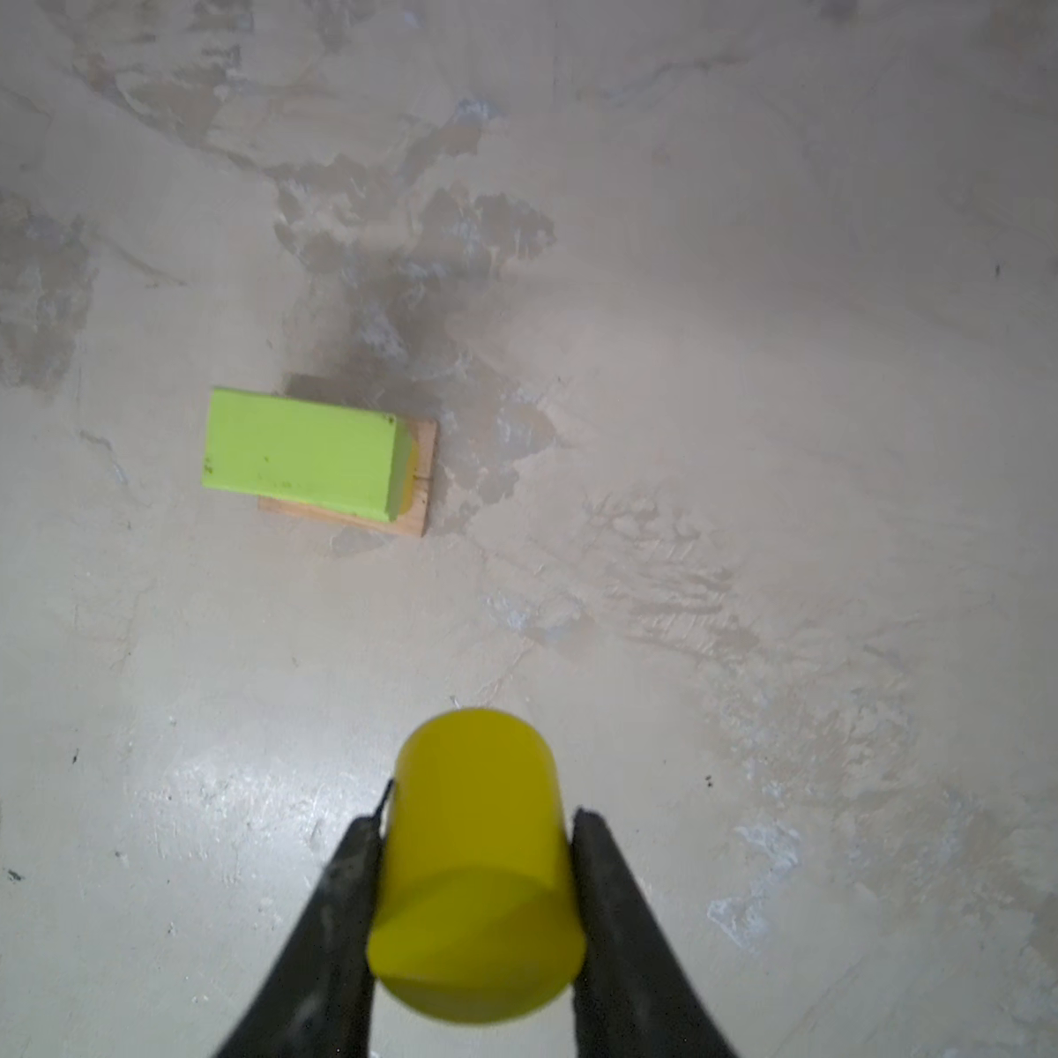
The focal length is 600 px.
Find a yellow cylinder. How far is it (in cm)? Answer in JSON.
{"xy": [479, 945], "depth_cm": 7.9}
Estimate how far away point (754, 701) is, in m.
0.275
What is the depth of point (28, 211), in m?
0.281
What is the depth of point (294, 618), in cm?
28.4
